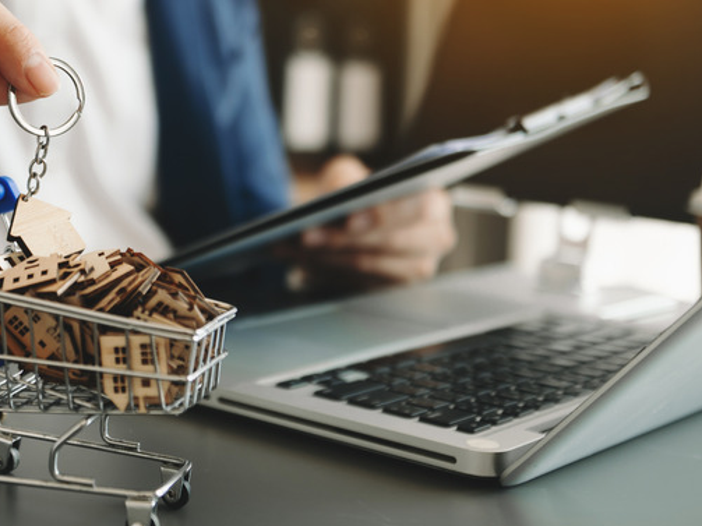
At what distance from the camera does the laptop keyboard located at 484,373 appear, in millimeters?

~740 mm

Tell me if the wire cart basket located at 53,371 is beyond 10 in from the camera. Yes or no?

yes

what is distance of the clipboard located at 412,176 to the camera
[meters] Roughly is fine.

~0.72 m

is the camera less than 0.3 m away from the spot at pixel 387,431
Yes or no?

no

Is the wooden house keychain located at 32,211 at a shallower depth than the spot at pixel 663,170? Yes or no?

yes

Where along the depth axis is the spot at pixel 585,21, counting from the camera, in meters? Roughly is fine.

~1.08 m

